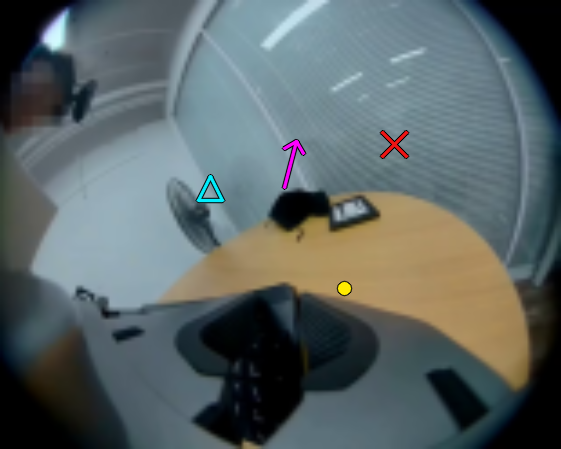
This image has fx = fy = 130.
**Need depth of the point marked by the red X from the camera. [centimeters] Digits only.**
34.0

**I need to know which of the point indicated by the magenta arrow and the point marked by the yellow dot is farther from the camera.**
point indicated by the magenta arrow

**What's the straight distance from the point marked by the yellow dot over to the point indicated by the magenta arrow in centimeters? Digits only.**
63.9

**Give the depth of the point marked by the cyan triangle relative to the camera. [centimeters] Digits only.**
122.6

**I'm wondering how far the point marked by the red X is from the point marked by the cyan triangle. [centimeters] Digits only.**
142.7

